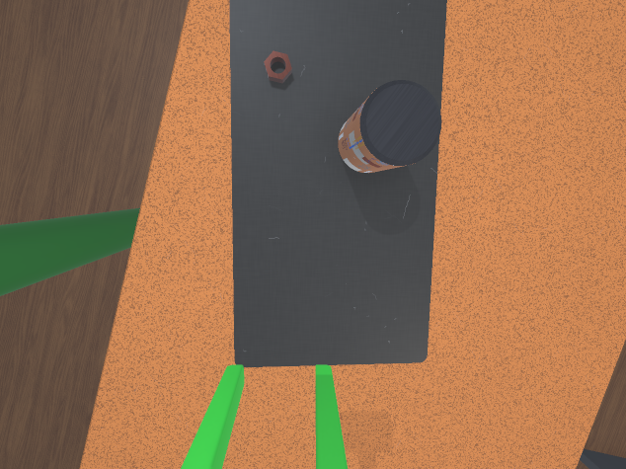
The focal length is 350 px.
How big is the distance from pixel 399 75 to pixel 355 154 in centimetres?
13.3

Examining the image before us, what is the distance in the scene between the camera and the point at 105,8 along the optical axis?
46.55 inches

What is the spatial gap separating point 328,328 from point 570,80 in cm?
40.2

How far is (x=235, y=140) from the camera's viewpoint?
1.257 ft

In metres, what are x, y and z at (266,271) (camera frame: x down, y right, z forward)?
(0.042, -0.054, 0.404)

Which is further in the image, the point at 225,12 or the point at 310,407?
the point at 310,407

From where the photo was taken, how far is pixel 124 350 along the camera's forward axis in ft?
1.325

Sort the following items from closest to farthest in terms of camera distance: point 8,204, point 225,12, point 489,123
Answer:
point 225,12 → point 489,123 → point 8,204

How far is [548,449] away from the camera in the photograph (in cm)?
46.6

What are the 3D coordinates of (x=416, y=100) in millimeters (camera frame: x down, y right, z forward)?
(-104, 80, 273)

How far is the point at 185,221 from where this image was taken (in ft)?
1.284

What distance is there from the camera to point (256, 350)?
0.414 metres

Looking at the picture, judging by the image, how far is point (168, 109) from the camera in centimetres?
37.6

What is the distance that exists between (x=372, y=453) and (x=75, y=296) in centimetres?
127.0

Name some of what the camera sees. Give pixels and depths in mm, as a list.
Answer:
- can (391, 128): 274 mm
- nut (277, 58): 368 mm

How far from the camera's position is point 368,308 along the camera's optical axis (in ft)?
1.376

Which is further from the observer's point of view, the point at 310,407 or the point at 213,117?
the point at 310,407

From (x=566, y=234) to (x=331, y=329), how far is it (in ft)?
1.012
